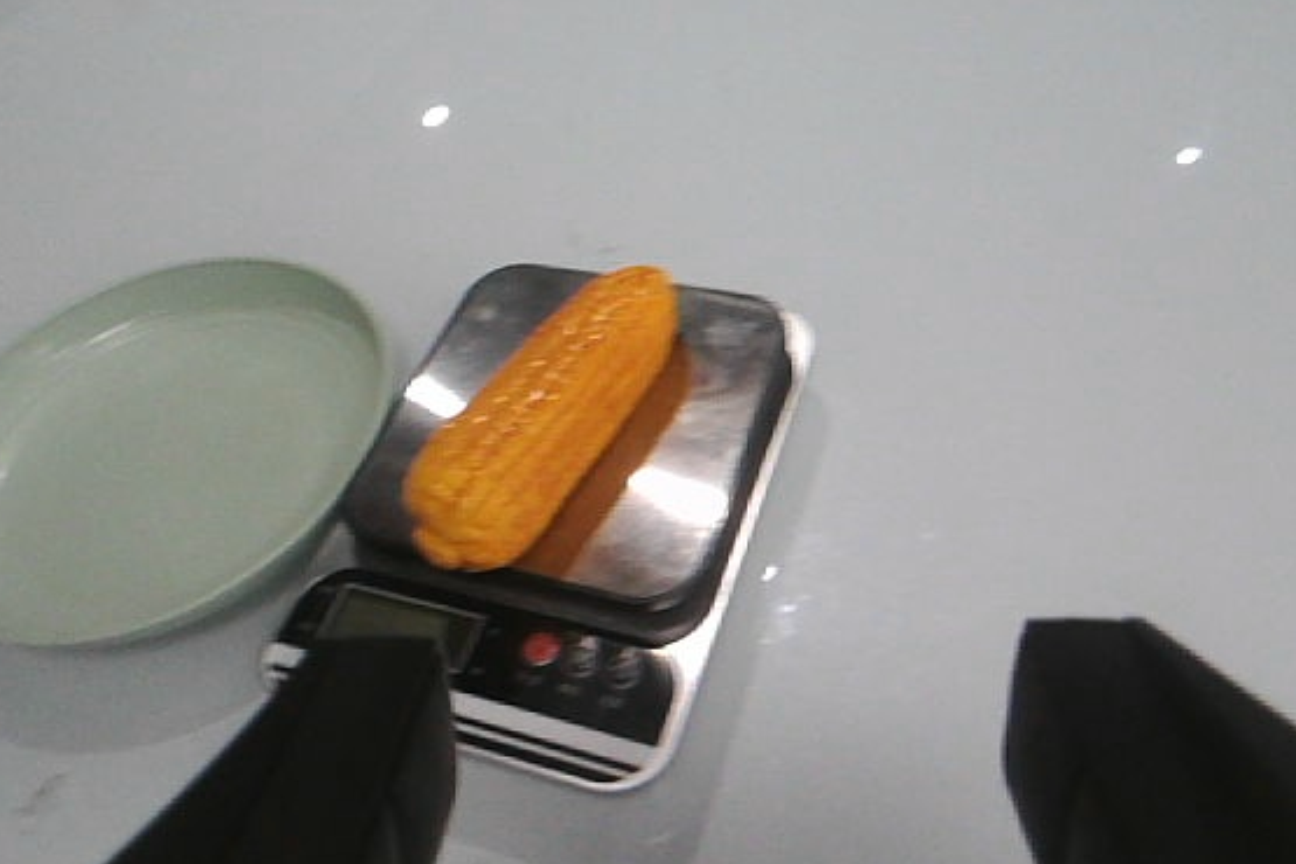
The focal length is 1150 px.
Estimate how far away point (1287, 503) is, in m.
0.397
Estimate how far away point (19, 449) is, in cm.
48.8
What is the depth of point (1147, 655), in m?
0.103
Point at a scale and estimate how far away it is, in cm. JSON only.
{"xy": [577, 648], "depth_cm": 37.1}
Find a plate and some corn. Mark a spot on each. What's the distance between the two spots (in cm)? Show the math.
Plate: pixel (162, 447), depth ≈ 48.1 cm
Corn: pixel (489, 482), depth ≈ 35.5 cm
Offset in the image plane ≈ 15.9 cm
Depth offset = 48.1 - 35.5 = 12.6 cm
Straight-line distance = √(offset in the image plane² + depth offset²) = √(15.9² + 12.6²) = 20.3 cm
